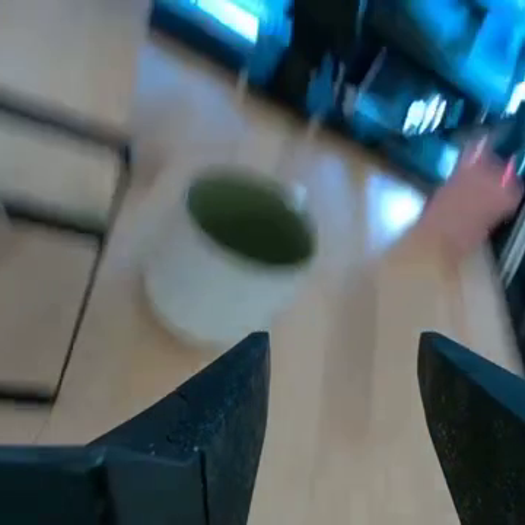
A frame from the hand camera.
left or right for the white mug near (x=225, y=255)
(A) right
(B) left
B
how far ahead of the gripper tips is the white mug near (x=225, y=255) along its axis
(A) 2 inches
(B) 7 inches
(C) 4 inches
B
